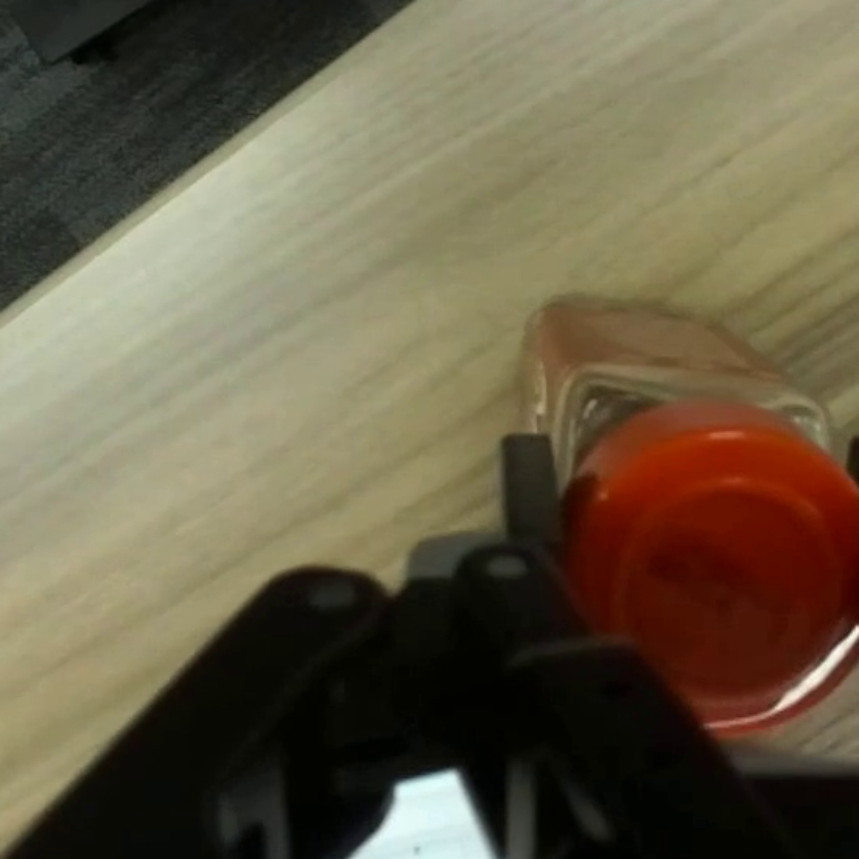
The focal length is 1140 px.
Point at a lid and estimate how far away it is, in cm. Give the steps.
Location: (724, 551)
Edge pixels: (599, 440), (851, 664)
Span in pixels = √((851 − 599)² + (664 − 440)²) = 337 px
Real span ≈ 4.5 cm
Distance = focal length × real span ÷ span in pixels = 1140 × 4.5 ÷ 337 = 15.2 cm
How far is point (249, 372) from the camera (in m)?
0.249
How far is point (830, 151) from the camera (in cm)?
24.5
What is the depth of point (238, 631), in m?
0.112
